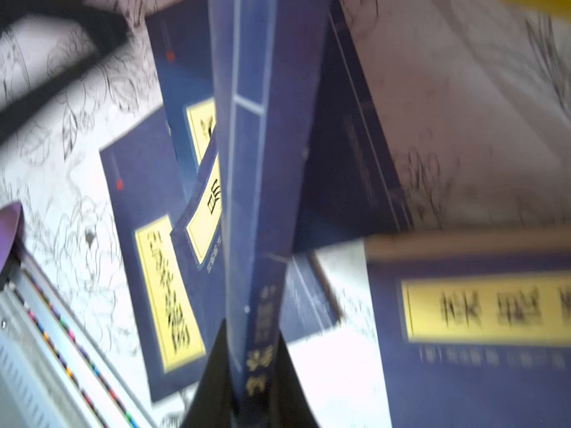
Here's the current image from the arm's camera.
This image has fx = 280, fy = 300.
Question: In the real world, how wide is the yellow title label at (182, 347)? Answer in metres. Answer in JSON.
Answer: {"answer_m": 0.028}

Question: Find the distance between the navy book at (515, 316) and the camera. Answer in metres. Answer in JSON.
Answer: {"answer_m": 0.129}

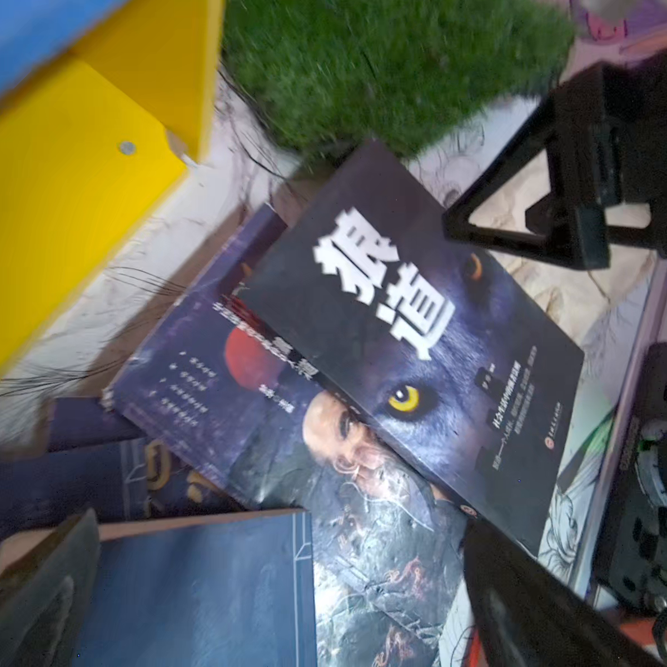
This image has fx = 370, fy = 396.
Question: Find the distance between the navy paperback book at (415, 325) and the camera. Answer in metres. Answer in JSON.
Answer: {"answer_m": 0.231}

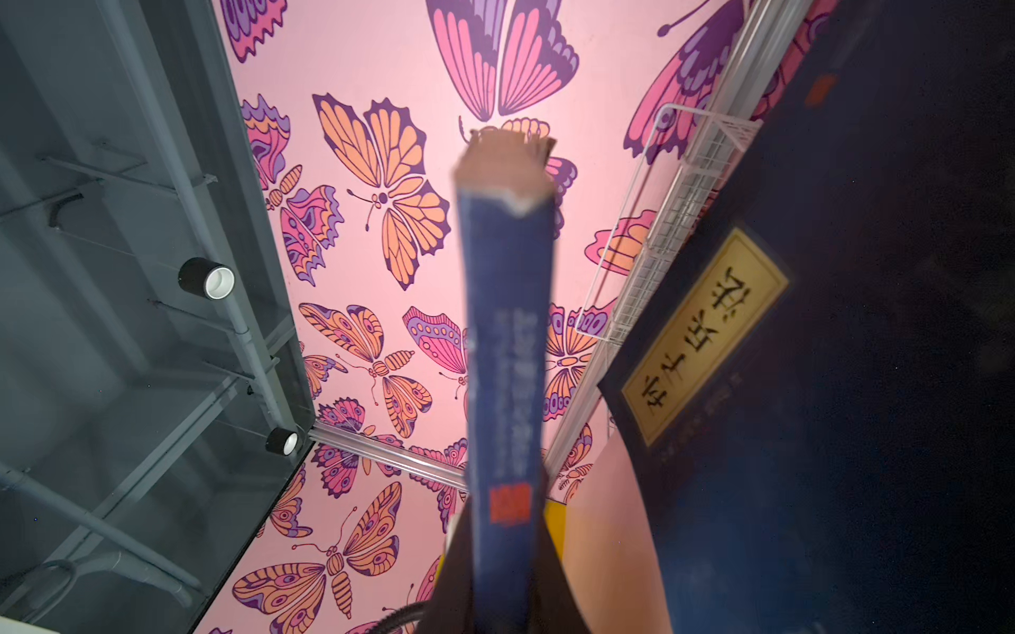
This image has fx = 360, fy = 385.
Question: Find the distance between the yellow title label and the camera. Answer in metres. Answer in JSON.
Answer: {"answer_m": 0.120}

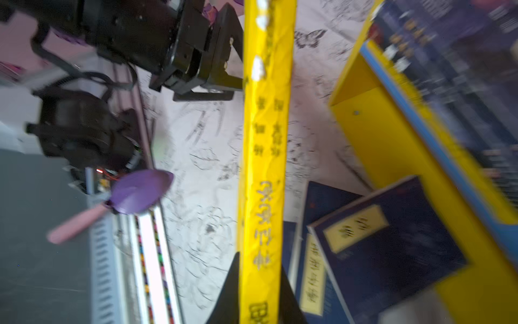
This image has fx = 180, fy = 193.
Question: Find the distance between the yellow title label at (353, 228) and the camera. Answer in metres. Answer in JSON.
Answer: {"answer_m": 0.272}

